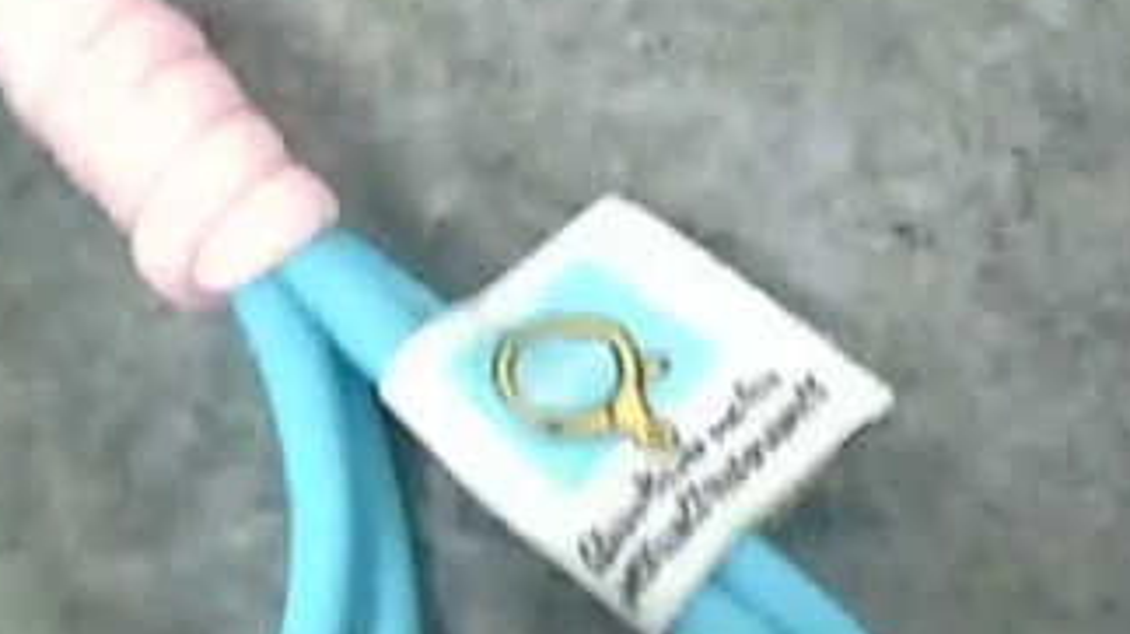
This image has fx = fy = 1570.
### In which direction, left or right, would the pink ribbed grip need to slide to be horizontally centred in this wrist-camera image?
right

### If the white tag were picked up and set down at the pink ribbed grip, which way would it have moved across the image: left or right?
left

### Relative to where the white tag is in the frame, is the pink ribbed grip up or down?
up

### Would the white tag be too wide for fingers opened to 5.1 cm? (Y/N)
N

